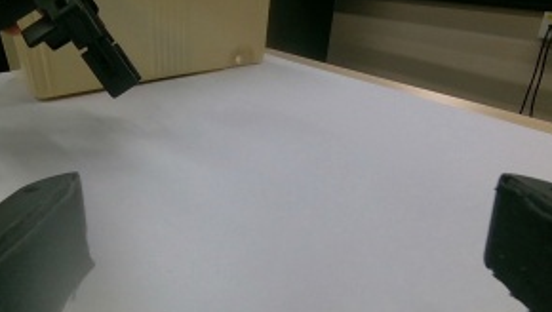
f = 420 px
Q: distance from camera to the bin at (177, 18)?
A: 506mm
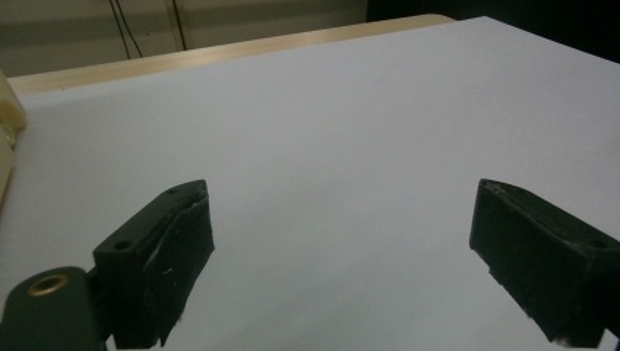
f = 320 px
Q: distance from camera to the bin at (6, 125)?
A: 240mm
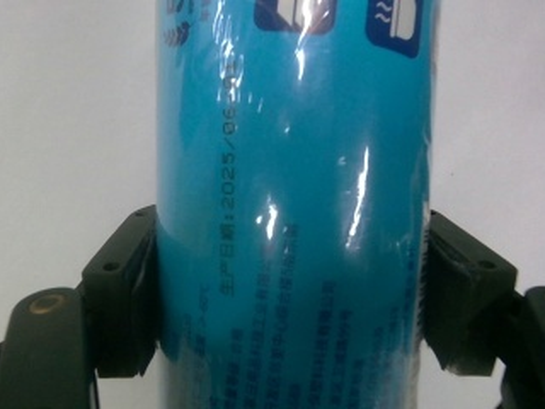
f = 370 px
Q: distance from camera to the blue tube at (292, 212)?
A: 62mm
